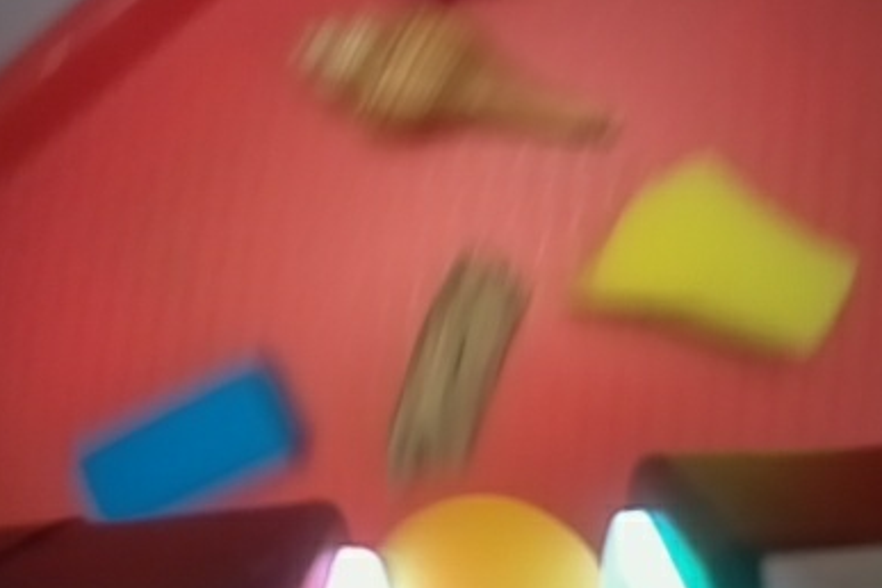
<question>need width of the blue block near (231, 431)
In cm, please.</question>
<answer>2.7 centimeters</answer>
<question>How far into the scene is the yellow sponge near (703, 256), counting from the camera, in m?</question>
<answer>0.173 meters</answer>
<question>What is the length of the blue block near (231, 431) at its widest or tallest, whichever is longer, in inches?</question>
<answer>2.4 inches</answer>
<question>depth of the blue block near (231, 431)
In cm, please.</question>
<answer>19.9 centimeters</answer>
